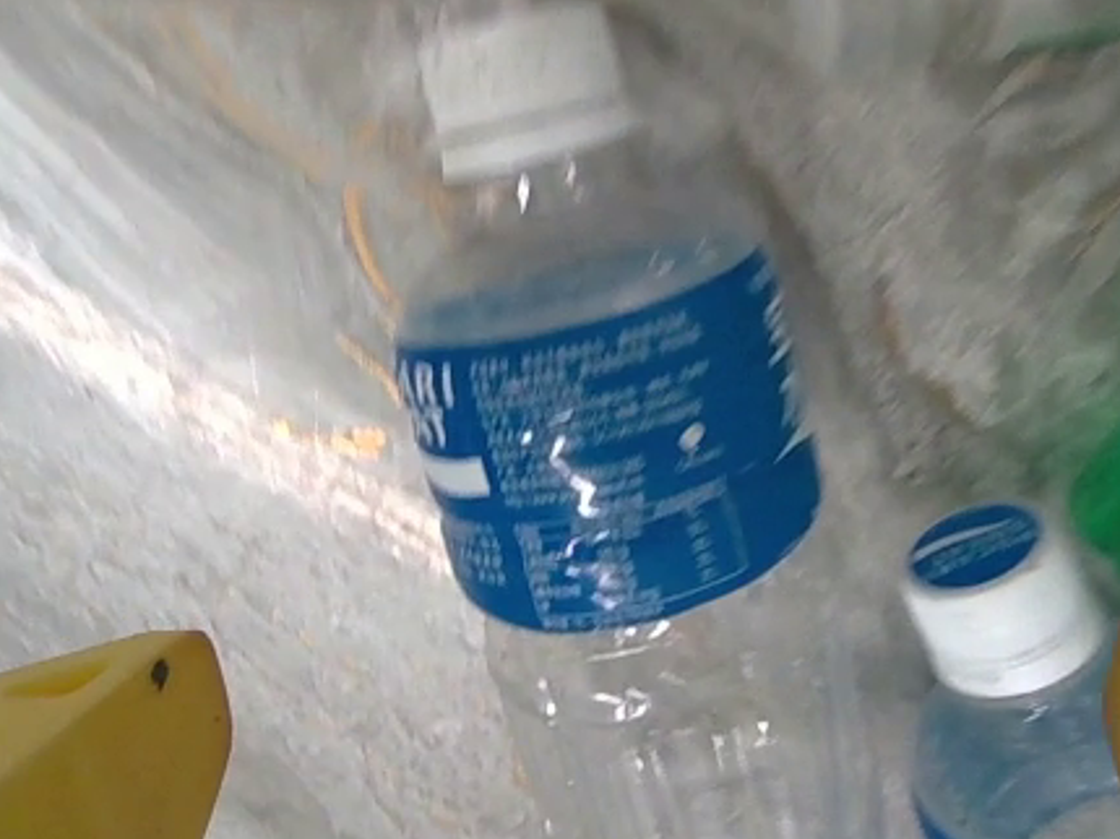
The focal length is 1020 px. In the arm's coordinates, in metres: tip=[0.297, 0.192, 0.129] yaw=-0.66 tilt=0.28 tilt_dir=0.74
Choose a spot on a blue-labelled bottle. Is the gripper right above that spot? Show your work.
Blue-labelled bottle: at (605, 446)
Going straight down, the gripper lands at: (648, 486)
Gap right in the image ≈ -0.006 m
Gap up in the image ≈ 0.006 m
Image right, in the arm's axes = (cos(yaw), sin(yaw)) = (cos(-0.66), sin(-0.66)) = (0.790, -0.613)
Image up, in the arm's axes = (-sin(yaw), cos(yaw)) = (0.613, 0.790)
Move = gap right · image right + gap up · image up = -0.006 · (0.790, -0.613) + 0.006 · (0.613, 0.790) = (-0.001, 0.008) m
New position = tip + move = (0.297, 0.192) + (-0.001, 0.008) = (0.296, 0.200) m
Distance to move = √((-0.001)² + 0.008²) = 0.008 m
Lined up (within 0.02 m)? 0.008 < 0.02, so yes
